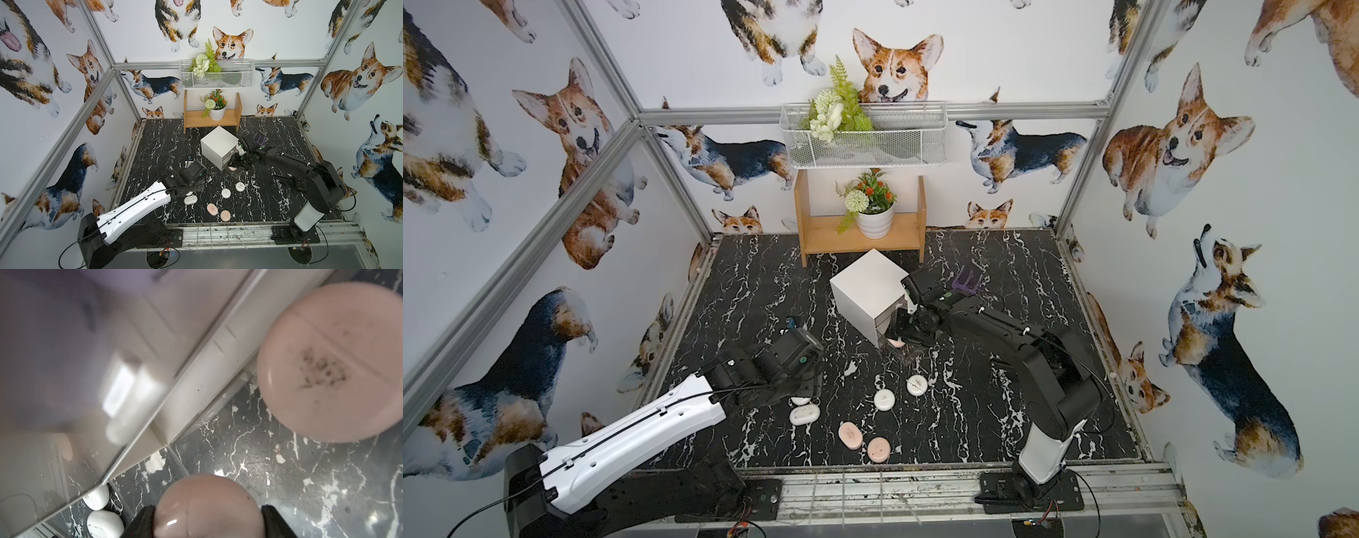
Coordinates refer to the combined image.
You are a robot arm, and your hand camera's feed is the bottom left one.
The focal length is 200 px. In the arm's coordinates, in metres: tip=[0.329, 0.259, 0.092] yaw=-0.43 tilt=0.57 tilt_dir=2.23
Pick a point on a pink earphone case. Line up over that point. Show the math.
Pink earphone case: pixel (207, 527)
Spot straight below the gripper: (209, 515)
Offset right in the picture ≈ 0.008 m
Offset up in the picture ≈ 0.010 m (measured parallel to the ground, though from here the point appears below the landing spot)
Picture right, in the arm's axes = (cos(yaw), sin(yaw)) = (cos(-0.43), sin(-0.43)) = (0.909, -0.417)
Picture up, in the arm's axes = (-sin(yaw), cos(yaw)) = (0.417, 0.909)
Move = offset right · picture right + offset up · picture up = 0.008 · (0.909, -0.417) + 0.010 · (0.417, 0.909) = (0.011, 0.006) m
New position = tip + move = (0.329, 0.259) + (0.011, 0.006) = (0.340, 0.265) m
Distance to move = √(0.011² + 0.006²) = 0.013 m
Lined up to begin with (within 0.02 m)? 0.013 < 0.02, so yes
